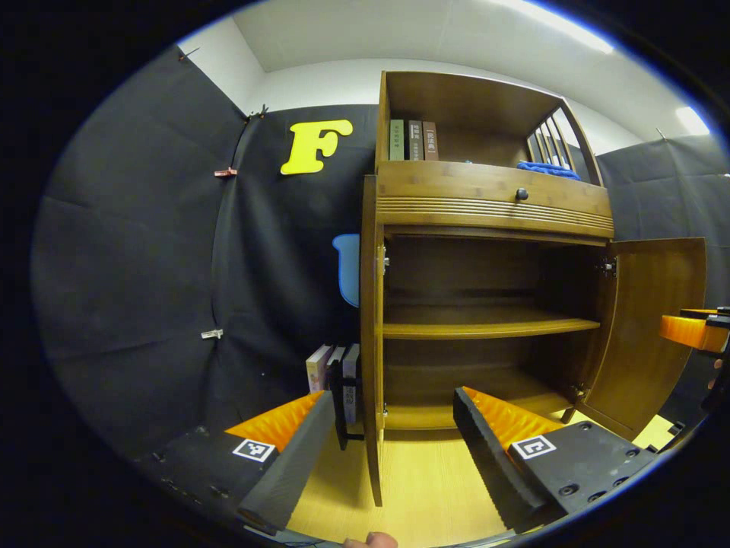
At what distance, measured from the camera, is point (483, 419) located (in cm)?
9.0

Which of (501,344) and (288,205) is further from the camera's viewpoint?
(288,205)

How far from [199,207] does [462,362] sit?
1191 millimetres

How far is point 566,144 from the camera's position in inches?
17.82

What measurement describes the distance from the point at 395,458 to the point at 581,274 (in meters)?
0.75

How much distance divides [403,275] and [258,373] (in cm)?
79.6

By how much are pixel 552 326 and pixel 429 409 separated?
0.41 m

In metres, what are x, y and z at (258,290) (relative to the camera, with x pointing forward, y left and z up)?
(0.918, 0.435, -0.073)

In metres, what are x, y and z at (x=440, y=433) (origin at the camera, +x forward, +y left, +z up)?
(0.518, -0.197, -0.507)

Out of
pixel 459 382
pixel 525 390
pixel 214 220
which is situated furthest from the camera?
pixel 214 220

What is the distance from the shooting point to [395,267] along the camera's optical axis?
79.6 cm

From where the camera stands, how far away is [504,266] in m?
0.74

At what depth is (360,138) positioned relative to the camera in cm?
88.4

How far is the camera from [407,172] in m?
0.44

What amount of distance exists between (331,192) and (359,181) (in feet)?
0.39

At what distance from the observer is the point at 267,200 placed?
0.90m

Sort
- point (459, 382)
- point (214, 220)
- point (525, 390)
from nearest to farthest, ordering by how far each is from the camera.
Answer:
point (525, 390)
point (459, 382)
point (214, 220)

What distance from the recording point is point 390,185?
0.44 metres

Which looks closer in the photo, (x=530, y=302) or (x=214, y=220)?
(x=530, y=302)

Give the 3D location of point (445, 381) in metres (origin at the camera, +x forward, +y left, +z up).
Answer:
(0.710, -0.261, -0.412)

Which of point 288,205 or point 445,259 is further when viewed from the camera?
point 288,205

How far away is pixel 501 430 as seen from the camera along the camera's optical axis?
3.01 inches

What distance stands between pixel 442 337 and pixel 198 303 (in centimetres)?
85.3
